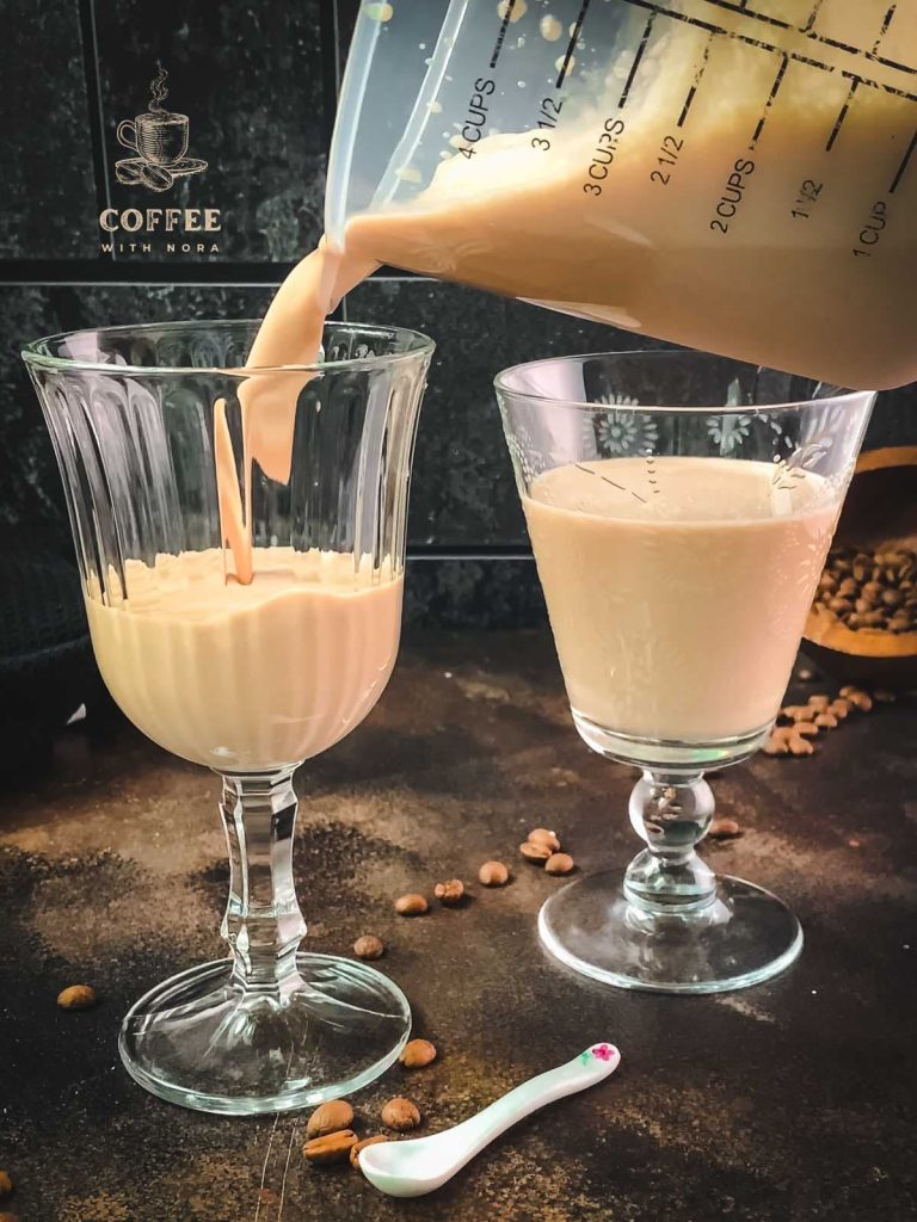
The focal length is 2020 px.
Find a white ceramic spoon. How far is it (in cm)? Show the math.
Pixel: (479, 1129)
Endpoints: (371, 1183), (619, 1054)
Apparent size = sqrt((619 - 371)^2 + (1183 - 1054)^2) = 280 px
True size: about 5.4 cm
Distance = focal length * true size / apparent size = 2020 * 5.4 / 280 = 39.0 cm
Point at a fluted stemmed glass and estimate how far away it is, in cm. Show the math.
Pixel: (244, 647)
Endpoints: (225, 322), (274, 1111)
Apparent size = sqrt((274 - 225)^2 + (1111 - 322)^2) = 791 px
True size: about 16.5 cm
Distance = focal length * true size / apparent size = 2020 * 16.5 / 791 = 42.1 cm
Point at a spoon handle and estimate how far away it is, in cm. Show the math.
Pixel: (535, 1097)
Endpoints: (450, 1142), (616, 1050)
Apparent size = sqrt((616 - 450)^2 + (1142 - 1050)^2) = 190 px
True size: about 3.8 cm
Distance = focal length * true size / apparent size = 2020 * 3.8 / 190 = 40.4 cm
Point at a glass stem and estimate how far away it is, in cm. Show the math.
Pixel: (262, 881)
Endpoints: (257, 773), (269, 994)
Apparent size = sqrt((269 - 257)^2 + (994 - 773)^2) = 221 px
True size: about 4.8 cm
Distance = focal length * true size / apparent size = 2020 * 4.8 / 221 = 43.9 cm
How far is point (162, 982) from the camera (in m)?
0.450
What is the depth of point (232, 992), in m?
0.449
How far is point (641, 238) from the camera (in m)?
0.375
